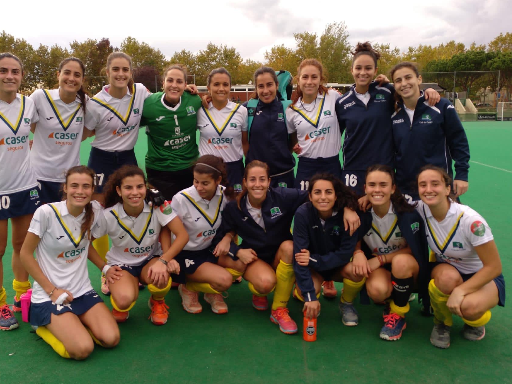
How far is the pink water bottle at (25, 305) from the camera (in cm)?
323.2
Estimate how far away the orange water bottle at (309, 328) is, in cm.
295.3
